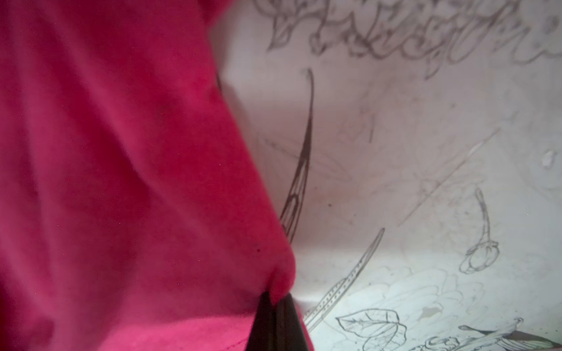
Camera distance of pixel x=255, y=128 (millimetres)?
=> 61 millimetres
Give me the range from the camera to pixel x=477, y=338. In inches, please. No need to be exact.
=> 6 inches
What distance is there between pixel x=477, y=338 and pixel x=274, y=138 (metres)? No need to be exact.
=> 0.20 metres
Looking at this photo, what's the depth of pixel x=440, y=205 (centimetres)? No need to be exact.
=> 9 centimetres
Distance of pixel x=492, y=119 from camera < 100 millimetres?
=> Yes
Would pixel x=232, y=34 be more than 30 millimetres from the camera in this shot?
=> Yes
